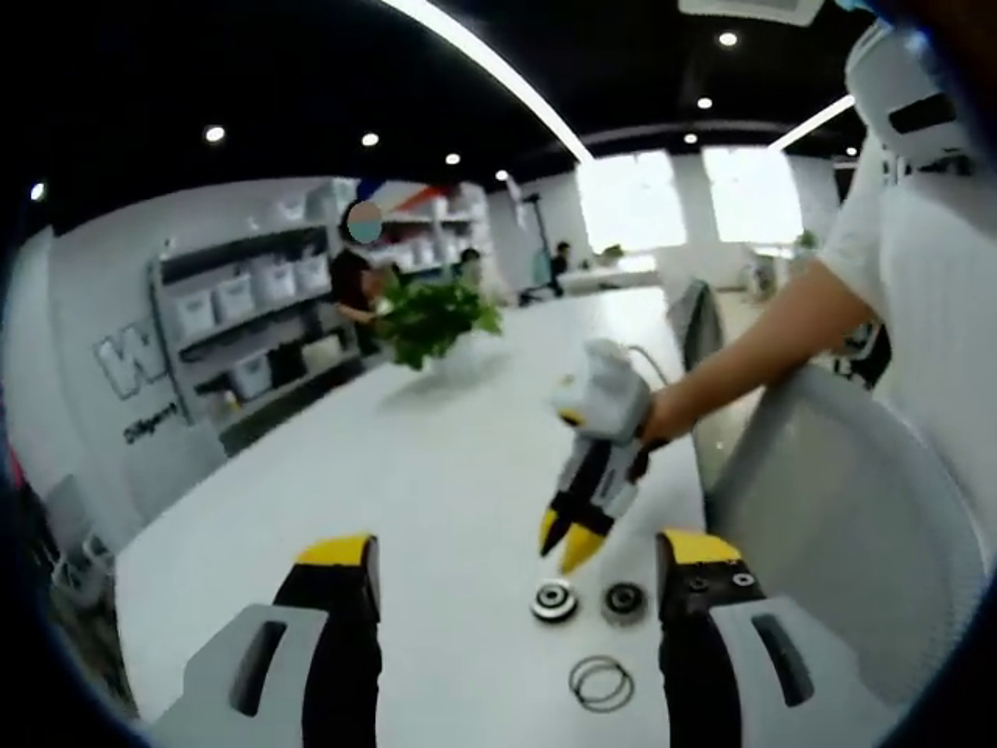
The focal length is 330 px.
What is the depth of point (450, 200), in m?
3.723
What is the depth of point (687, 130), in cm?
295.8
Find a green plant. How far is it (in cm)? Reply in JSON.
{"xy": [430, 315], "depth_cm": 81.2}
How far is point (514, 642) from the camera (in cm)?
22.7
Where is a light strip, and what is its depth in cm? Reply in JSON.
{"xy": [546, 109], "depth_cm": 244.4}
